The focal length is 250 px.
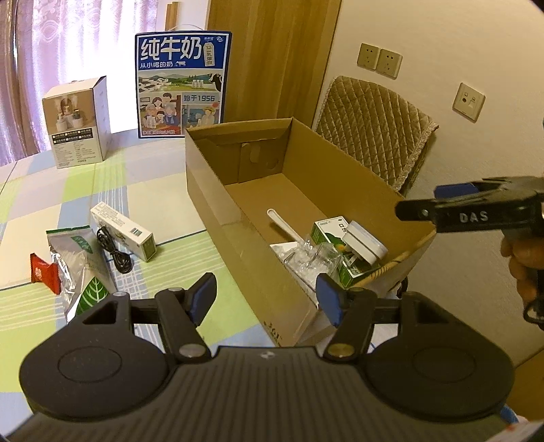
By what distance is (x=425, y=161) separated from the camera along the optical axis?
2.152ft

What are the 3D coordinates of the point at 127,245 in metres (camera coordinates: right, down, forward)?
(-0.199, 0.040, 0.319)

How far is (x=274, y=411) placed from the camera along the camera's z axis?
4.1cm

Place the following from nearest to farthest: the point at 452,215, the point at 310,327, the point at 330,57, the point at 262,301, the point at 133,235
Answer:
the point at 452,215 → the point at 310,327 → the point at 262,301 → the point at 133,235 → the point at 330,57

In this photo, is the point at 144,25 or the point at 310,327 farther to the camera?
the point at 144,25

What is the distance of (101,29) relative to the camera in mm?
805

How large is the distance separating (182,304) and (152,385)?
0.155ft

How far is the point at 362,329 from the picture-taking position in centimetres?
6.9

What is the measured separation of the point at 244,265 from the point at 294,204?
21.8 cm

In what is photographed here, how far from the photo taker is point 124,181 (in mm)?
440

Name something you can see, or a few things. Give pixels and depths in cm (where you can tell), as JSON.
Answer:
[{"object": "open cardboard box", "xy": [211, 190], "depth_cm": 29.9}, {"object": "white spoon", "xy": [284, 222]}, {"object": "green-and-white carton", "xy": [326, 234], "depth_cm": 36.9}, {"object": "silver-green pouch", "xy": [78, 269], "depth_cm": 24.2}, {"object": "red packet", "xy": [43, 275]}, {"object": "slim white box", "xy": [122, 231], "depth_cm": 30.5}]

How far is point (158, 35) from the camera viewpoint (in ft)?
1.345

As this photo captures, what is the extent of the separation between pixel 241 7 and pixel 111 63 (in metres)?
0.889

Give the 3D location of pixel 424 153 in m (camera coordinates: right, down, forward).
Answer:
(0.466, -0.189, 0.640)

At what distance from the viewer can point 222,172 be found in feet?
1.464

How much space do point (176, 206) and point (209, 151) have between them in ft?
0.355

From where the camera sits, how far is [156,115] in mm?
540

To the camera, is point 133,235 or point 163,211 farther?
point 163,211
